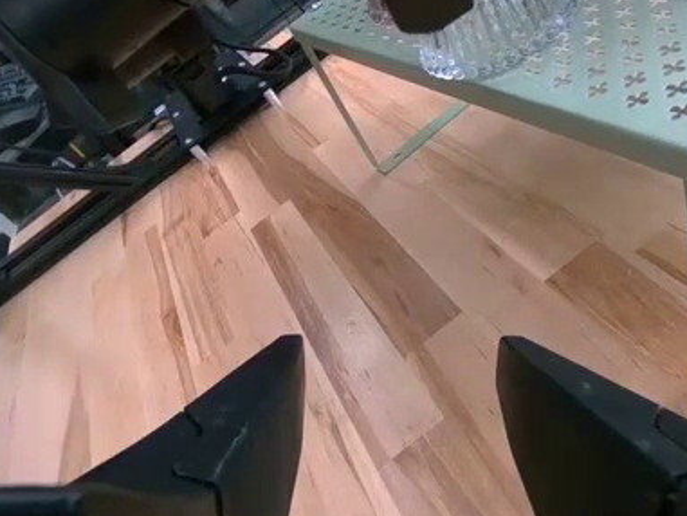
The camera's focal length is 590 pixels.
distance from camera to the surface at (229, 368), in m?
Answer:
0.423 m
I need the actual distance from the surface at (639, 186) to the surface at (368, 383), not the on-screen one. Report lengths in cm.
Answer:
19.8 cm
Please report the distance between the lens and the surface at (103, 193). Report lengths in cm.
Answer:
74.1 cm
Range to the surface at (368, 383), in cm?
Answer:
34.7 cm
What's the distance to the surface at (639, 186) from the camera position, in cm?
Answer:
34.1 cm
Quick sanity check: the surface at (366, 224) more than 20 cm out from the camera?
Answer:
yes
